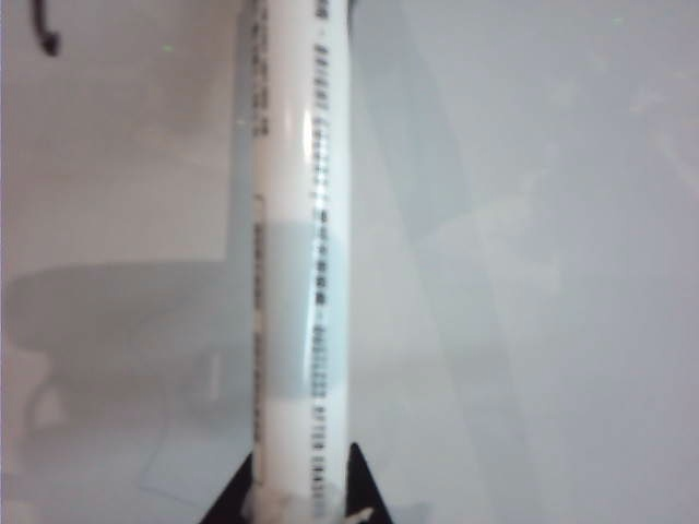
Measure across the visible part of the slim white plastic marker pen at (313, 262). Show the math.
Real size ≈ 1.5 cm
Edges: (255, 262), (347, 262)
Size in pixels = 347 − 255 = 92 px
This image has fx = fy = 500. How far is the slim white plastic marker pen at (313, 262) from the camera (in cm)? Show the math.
Distance from the camera = focal length × real size / size in pixels = 500 × 1.5 / 92 = 8.2 cm
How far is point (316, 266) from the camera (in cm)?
7.9
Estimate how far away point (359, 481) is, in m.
0.087
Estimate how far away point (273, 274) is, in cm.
7.8
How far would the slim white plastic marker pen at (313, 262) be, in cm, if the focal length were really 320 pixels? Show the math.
Distance from the camera = focal length × real size / size in pixels = 320 × 1.5 / 92 = 5.2 cm
